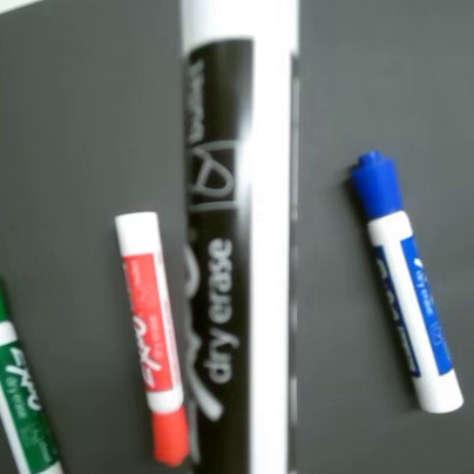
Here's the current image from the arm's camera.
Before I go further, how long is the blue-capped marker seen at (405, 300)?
About 5 inches
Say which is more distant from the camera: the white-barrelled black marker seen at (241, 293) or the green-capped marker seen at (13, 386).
The green-capped marker
